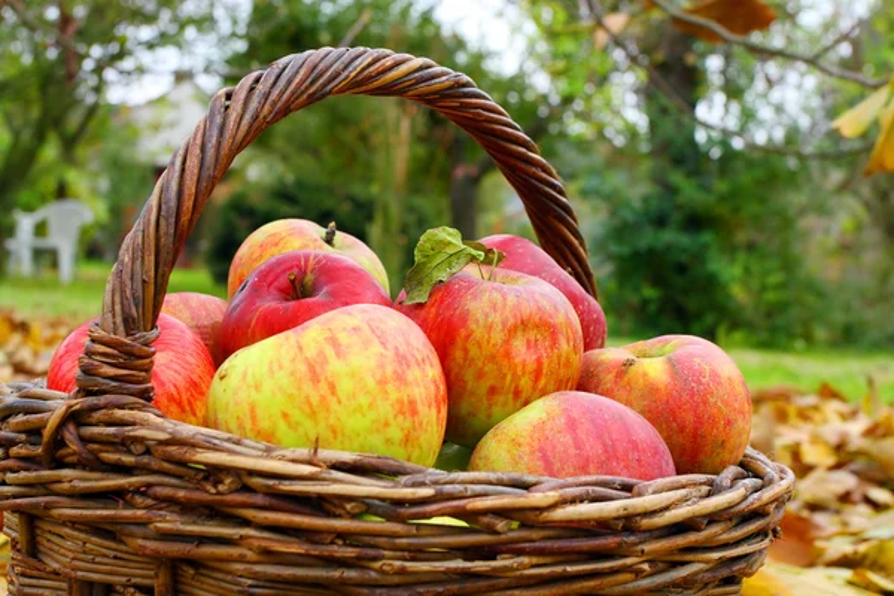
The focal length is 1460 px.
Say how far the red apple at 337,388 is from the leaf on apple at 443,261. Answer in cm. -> 9.3
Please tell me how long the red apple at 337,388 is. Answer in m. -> 0.083
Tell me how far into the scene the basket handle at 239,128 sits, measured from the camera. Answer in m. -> 0.511
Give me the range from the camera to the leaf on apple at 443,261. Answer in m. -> 0.579
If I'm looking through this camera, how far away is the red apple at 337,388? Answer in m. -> 0.506
